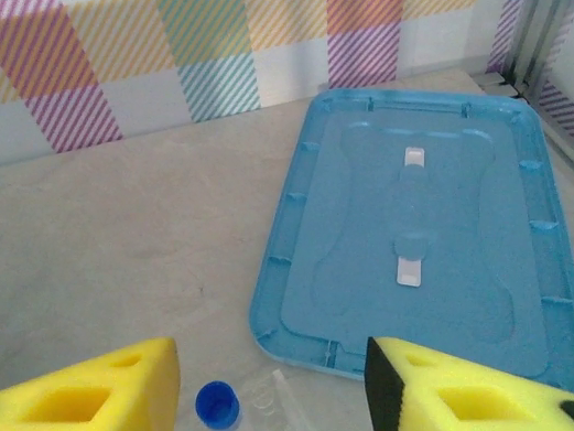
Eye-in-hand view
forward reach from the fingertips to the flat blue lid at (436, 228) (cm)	26.8
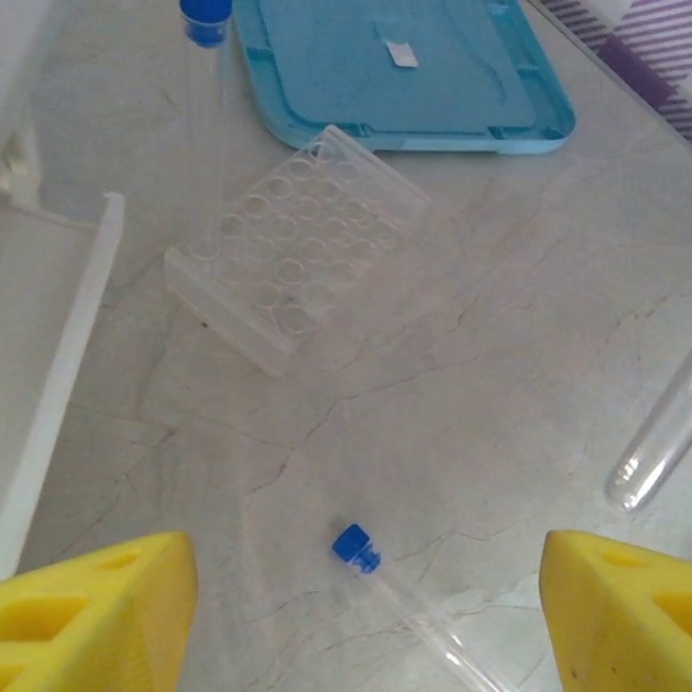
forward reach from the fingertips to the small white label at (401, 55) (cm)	40.6
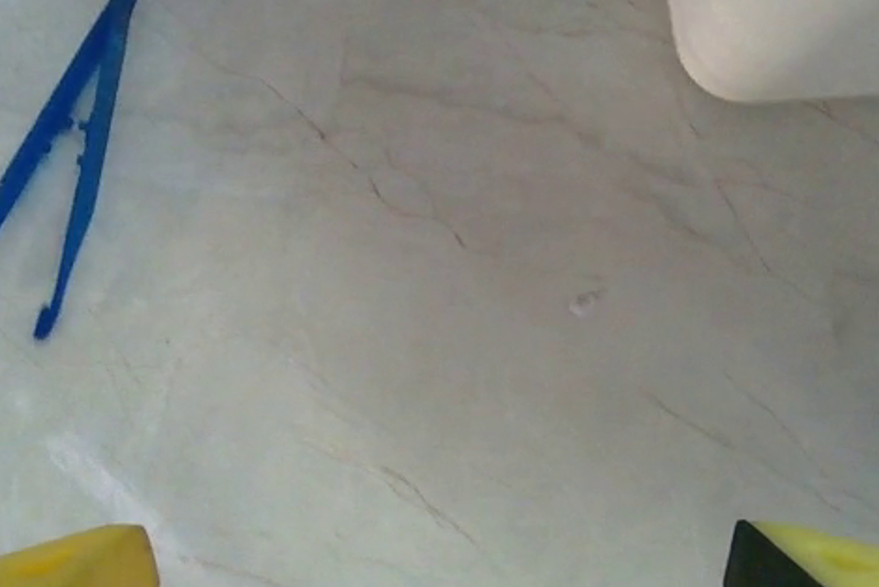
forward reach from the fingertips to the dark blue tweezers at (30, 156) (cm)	13.7
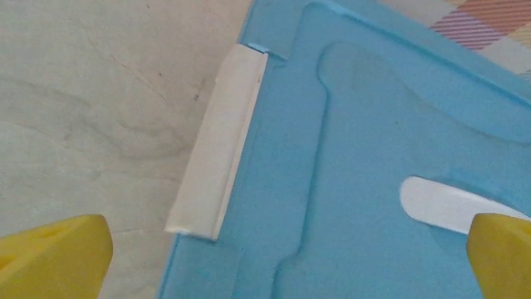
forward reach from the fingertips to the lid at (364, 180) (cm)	8.2
